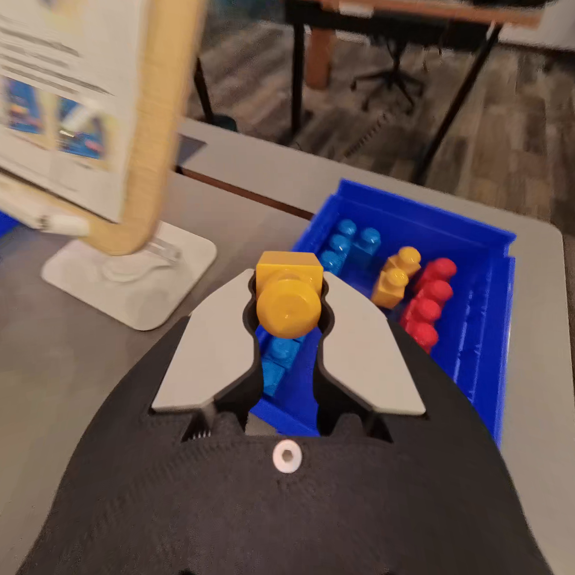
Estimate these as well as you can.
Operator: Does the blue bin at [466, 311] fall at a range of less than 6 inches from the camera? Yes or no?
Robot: No
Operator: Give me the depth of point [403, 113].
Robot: Approximately 83.8 inches
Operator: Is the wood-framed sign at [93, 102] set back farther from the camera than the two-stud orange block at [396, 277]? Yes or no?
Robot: No
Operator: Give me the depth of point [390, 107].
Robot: Approximately 85.7 inches
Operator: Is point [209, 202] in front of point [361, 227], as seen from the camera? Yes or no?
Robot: No
